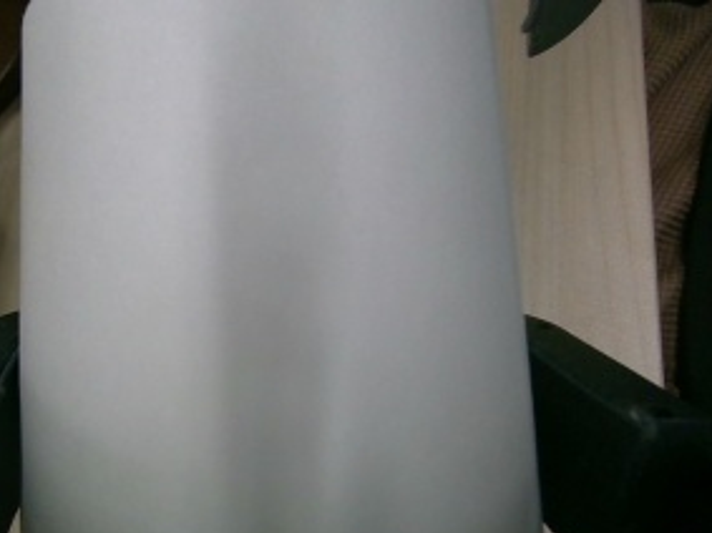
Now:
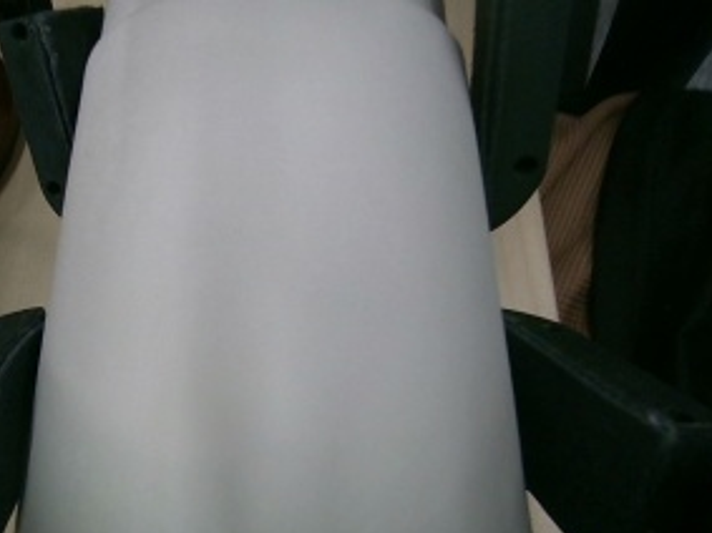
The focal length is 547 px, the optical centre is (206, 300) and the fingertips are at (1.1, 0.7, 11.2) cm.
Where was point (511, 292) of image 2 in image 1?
[600, 211]
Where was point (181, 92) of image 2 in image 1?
out of view
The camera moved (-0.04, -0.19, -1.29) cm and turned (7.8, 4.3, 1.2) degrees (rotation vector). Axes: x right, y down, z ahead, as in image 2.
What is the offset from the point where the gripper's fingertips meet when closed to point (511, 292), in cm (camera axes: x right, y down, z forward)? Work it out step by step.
Match in image 1: (600, 211)
Lens distortion: small
Without the rotation = (600, 211) rotated by (-7.8, -4.3, -1.2) degrees = (535, 281)
Shift in x = 535 - 511 = 24 px
Pixels from centre = 535 - 206 = 329 px
Depth = (focal length · move right - pixels from centre · move ahead) / shift = (547 · (-0.04) - 329 · (-1.29)) / 24 = (-21.88 - (-424.41)) / 24 = 402.53 / 24 = 16.8 cm
Right of the camera = (x - centre x) · depth / focal length = (511 - 206) · 16.8 / 547 = 9.4 cm
Down from the camera = (y - centre y) · depth / focal length = (292 - 300) · 16.8 / 547 = -0.2 cm
From the fingertips = (right, down, depth) - fingertips = (9.4, -0.2, 16.8) - (1.1, 0.7, 11.2) = (8.3, -0.9, 5.6) cm
Would closing now pinch that exact spot? no
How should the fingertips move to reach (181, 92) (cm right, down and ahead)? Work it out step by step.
Match in image 1: out of view, so can't triangulate
Depth by eye ≈ 6.4 cm
Right of the camera = (x - centre x) · depth / focal length = (181 - 206) · 6.4 / 547 = -0.3 cm
Down from the camera = (y - centre y) · depth / focal length = (92 - 300) · 6.4 / 547 = -2.4 cm
From the fingertips = (right, down, depth) - fingertips = (-0.3, -2.4, 6.4) - (1.1, 0.7, 11.2) = (-1.4, -3.1, -4.8) cm
Would closing now pinch that exact spot? no
